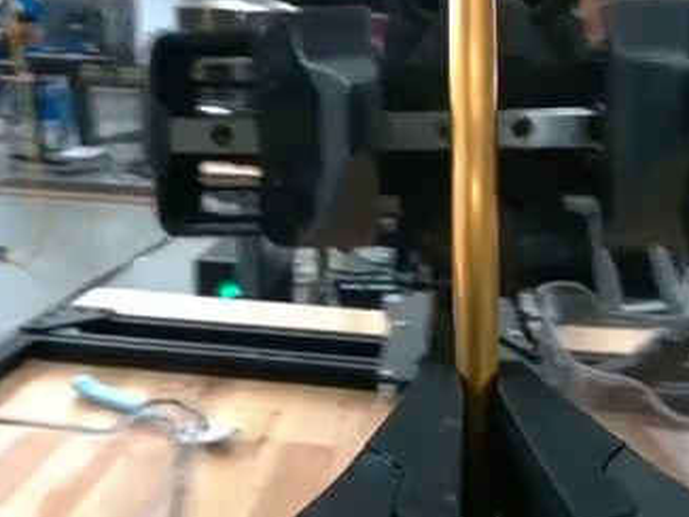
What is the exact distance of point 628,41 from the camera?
6.04 inches

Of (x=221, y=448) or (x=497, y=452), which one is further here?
(x=221, y=448)

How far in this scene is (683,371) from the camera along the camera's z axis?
1.749ft

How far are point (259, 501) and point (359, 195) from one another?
12.41 inches

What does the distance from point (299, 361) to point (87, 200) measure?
4780 millimetres

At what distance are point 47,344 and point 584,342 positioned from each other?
45.0 centimetres

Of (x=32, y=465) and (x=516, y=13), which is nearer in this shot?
(x=516, y=13)

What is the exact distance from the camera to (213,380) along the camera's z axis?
574 millimetres

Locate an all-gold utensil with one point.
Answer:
(467, 123)

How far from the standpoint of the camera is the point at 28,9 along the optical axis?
16.562 feet

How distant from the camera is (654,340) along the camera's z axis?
1.730 feet

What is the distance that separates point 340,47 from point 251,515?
1.060 ft

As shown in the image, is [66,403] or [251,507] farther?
[66,403]

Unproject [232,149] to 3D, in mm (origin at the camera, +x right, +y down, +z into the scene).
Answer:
(-29, -29, 185)

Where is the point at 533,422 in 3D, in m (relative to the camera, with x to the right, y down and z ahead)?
(0.022, 0.019, 0.079)

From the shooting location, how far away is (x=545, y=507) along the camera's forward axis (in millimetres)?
66

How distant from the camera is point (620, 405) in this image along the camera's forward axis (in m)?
0.435

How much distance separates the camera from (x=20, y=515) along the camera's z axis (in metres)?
0.405
